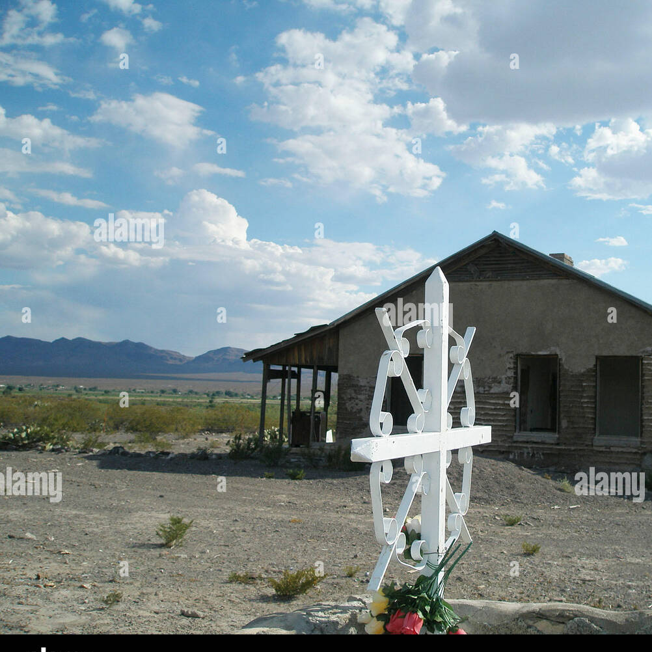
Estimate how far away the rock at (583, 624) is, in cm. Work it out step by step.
Opposite edges: (563, 631), (603, 631)
Actual size: about 23.2 cm
Apparent size = 603 - 563 = 40 px
Focal length: about 650 px
Distance from the camera = focal length * actual size / apparent size = 650 * 23.2 / 40 = 377.0 cm
